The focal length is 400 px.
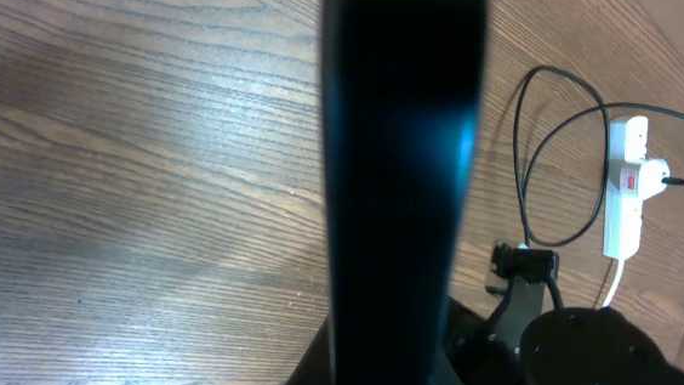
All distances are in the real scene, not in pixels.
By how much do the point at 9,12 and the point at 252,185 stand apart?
0.555ft

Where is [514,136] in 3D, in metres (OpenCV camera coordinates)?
(0.192, -0.062, 0.427)

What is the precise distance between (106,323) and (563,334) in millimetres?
279

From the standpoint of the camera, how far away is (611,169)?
1.729 feet

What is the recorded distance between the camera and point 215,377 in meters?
0.316

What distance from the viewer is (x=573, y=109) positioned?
48.1 centimetres

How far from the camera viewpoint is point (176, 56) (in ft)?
0.861

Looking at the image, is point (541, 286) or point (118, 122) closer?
point (118, 122)

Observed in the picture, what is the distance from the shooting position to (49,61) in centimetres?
23.2

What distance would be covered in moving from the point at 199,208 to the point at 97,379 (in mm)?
133

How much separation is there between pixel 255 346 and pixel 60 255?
0.156 metres

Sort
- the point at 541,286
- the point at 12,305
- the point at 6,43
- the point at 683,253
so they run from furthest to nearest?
the point at 683,253 > the point at 541,286 > the point at 12,305 > the point at 6,43

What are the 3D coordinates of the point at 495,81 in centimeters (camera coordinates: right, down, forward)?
(16.2, -11.7, 40.7)

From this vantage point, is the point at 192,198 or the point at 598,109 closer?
the point at 192,198

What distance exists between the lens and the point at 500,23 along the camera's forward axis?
1.302ft

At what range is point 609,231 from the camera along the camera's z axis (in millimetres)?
557

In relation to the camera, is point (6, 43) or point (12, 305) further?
point (12, 305)

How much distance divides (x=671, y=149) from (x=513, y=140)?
41.5cm

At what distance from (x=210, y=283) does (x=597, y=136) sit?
1.691 feet

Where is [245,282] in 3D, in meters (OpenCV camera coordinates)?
(-0.075, 0.070, 0.314)

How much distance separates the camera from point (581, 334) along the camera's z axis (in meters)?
0.181

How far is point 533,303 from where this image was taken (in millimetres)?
280

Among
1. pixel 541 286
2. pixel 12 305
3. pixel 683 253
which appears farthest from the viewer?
pixel 683 253
